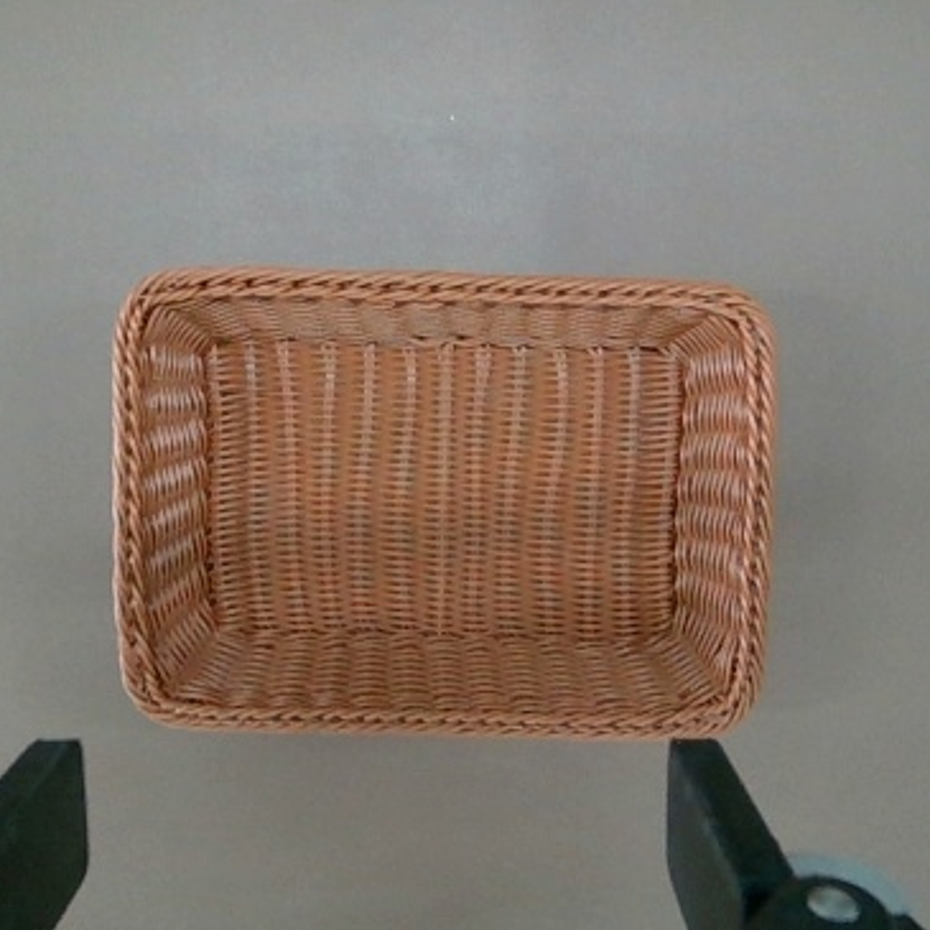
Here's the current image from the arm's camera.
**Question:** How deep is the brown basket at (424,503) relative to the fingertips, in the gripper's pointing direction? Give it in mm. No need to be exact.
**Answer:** 404 millimetres

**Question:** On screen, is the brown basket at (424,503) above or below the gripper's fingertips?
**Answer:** above

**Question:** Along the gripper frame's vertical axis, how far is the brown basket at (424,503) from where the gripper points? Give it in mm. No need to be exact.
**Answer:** down 39 millimetres

